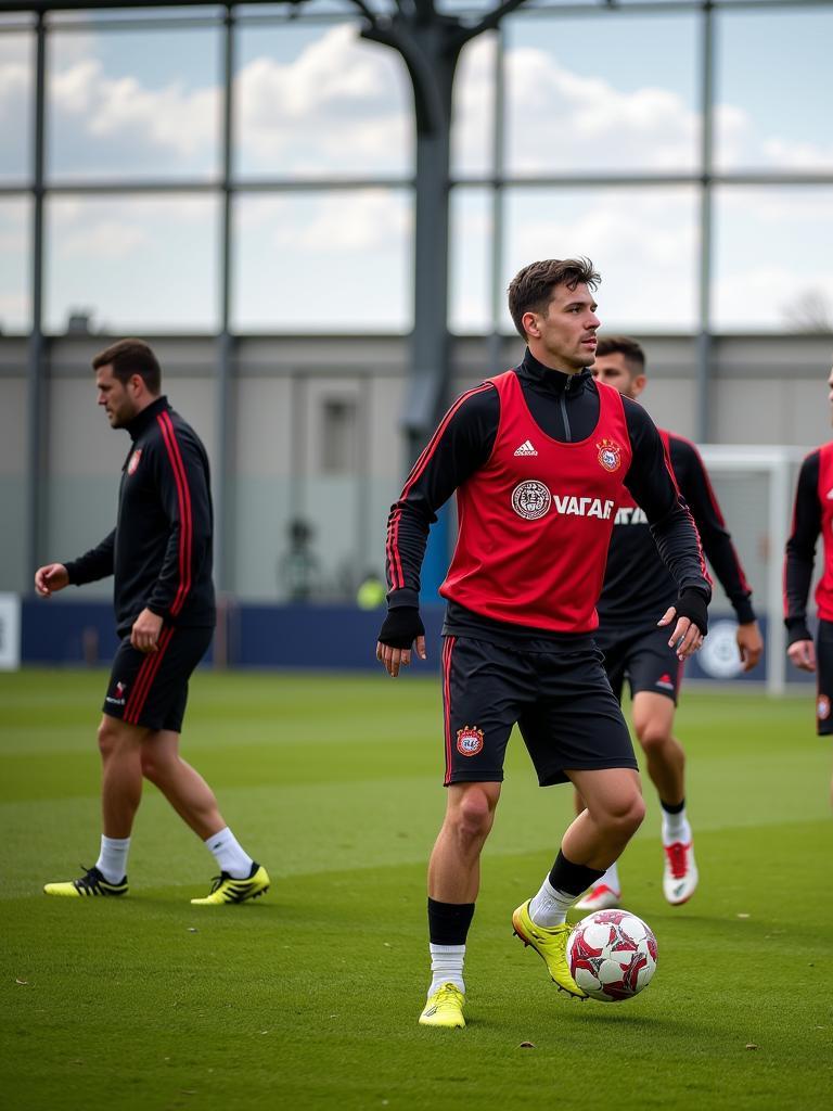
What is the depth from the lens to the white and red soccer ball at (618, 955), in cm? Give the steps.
Edge pixels: (612, 908), (612, 1002)
Physical span parallel to the image plane ~ 26.8 cm
Apparent span = 1002 - 908 = 94 px
Focal length ~ 3420 px
Depth = focal length * physical span / apparent span = 3420 * 26.8 / 94 = 975.1 cm
